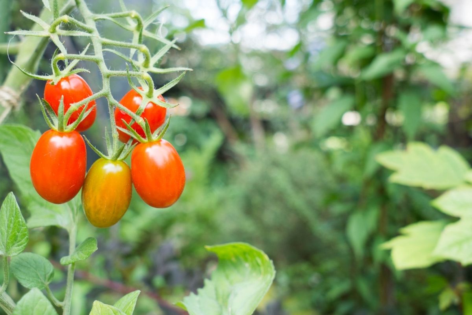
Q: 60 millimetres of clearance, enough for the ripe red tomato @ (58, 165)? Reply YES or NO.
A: YES.
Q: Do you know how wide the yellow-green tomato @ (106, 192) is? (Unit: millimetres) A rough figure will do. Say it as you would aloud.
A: Twenty-seven millimetres.
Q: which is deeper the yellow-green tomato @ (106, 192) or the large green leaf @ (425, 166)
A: The large green leaf.
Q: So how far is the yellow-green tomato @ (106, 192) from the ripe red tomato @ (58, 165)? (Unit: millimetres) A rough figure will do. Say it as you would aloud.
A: Twenty-nine millimetres.
